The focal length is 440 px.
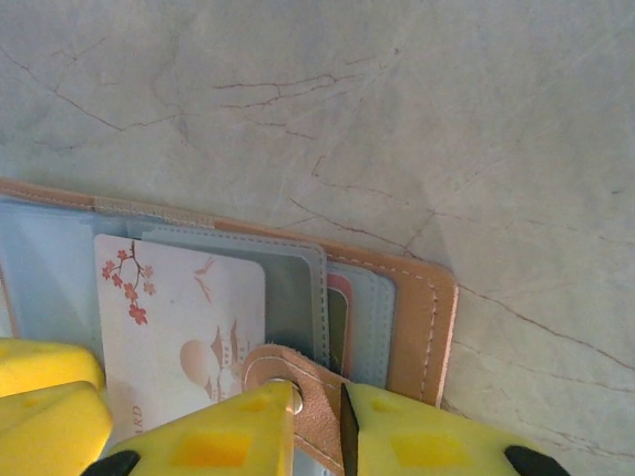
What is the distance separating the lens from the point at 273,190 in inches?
3.87

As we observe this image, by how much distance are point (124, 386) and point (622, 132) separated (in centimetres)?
13.1

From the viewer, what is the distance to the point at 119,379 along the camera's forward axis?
0.12m

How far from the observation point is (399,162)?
8.3cm

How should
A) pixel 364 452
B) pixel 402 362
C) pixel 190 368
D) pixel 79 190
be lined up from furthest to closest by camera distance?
pixel 79 190, pixel 190 368, pixel 402 362, pixel 364 452

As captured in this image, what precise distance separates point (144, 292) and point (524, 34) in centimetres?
10.0

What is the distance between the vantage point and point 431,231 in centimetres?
8.3

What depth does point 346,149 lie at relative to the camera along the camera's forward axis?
8.7cm

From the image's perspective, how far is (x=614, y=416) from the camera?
74mm

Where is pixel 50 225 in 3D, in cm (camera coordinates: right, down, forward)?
(-8.1, -0.4, 13.0)

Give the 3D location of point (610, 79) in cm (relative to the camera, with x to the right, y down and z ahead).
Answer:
(4.3, -2.3, 6.4)

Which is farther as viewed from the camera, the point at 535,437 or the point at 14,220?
the point at 14,220

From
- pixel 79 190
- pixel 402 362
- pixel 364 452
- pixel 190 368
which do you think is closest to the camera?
pixel 364 452

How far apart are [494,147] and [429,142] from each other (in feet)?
0.04

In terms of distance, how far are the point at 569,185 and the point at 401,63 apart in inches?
1.38

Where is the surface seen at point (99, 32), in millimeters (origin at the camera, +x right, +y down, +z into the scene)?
(-58, -55, 114)

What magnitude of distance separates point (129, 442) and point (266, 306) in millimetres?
39

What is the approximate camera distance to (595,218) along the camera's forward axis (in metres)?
0.07

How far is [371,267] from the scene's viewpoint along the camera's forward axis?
0.09 m

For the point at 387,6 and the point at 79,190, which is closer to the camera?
the point at 387,6

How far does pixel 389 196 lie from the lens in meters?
0.09
